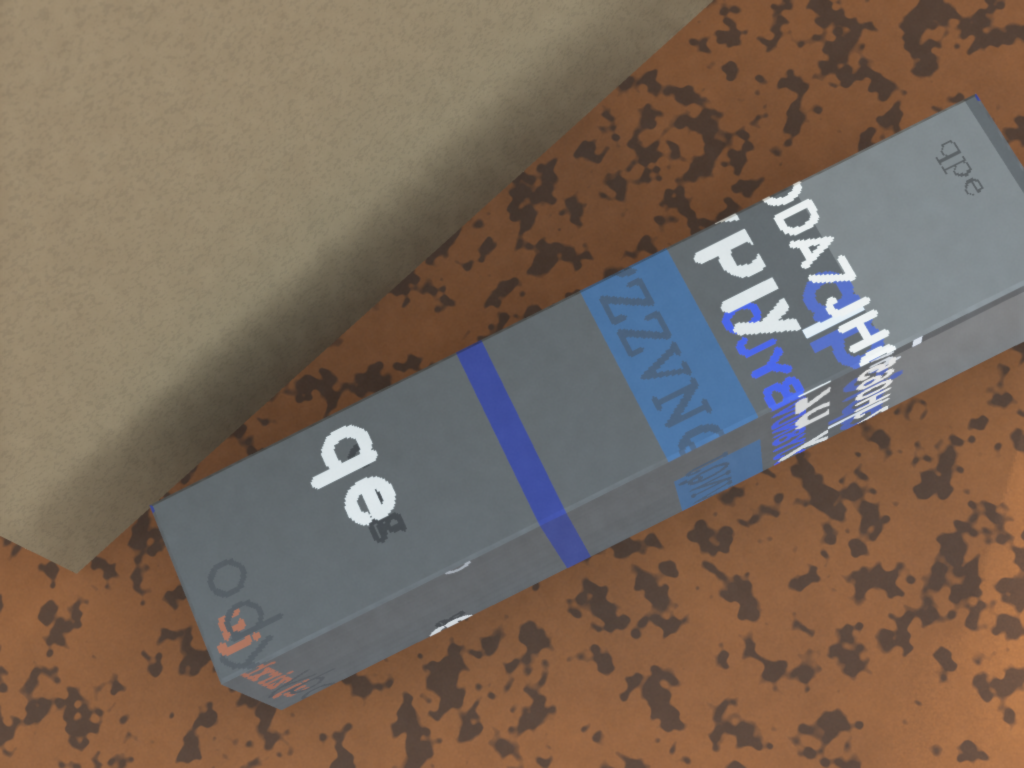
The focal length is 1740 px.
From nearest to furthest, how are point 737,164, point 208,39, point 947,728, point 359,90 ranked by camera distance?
1. point 208,39
2. point 359,90
3. point 947,728
4. point 737,164

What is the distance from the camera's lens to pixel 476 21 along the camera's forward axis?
350 millimetres

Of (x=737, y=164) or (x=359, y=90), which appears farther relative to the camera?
(x=737, y=164)

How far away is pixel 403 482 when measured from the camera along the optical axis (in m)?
0.351

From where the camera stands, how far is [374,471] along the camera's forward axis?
35.3 centimetres

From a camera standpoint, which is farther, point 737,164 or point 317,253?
point 737,164

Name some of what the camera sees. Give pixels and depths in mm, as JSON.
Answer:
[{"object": "box", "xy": [606, 410], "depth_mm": 349}]

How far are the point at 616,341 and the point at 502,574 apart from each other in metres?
0.055

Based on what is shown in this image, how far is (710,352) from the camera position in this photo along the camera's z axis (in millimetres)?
349

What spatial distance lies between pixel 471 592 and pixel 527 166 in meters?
0.108

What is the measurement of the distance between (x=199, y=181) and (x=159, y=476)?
9.9cm

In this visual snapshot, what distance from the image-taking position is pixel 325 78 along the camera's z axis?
32.6 centimetres

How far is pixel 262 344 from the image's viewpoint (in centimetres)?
38.6

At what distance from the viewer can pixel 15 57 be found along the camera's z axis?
10.31 inches

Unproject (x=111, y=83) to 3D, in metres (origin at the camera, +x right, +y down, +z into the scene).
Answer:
(-0.065, -0.049, 0.282)

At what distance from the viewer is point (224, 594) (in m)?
0.350

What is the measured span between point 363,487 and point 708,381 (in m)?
0.073

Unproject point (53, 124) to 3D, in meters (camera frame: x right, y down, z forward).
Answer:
(-0.074, -0.042, 0.280)
